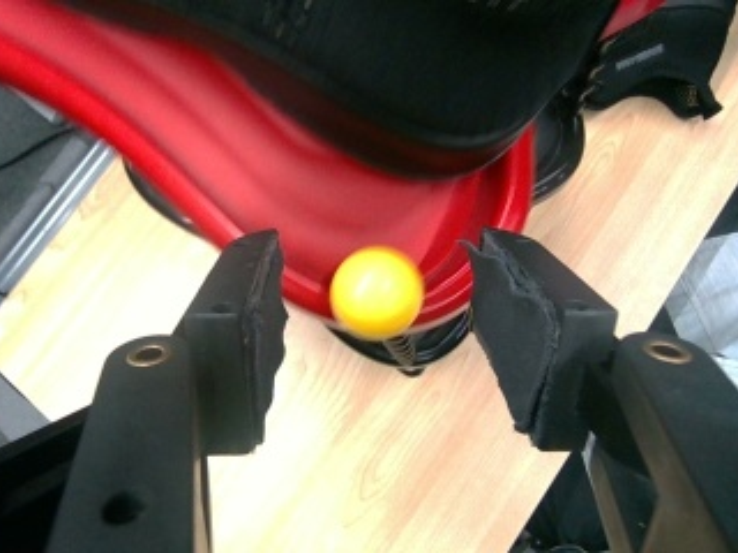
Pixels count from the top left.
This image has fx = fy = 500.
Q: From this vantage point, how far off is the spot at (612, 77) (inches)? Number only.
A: 19.1
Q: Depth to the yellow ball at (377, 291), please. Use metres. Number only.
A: 0.159
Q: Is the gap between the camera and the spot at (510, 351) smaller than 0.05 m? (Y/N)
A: N.
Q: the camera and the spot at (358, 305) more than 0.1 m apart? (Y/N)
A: Y.
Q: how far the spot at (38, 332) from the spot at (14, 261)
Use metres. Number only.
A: 1.028
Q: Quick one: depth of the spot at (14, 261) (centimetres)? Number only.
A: 137.4
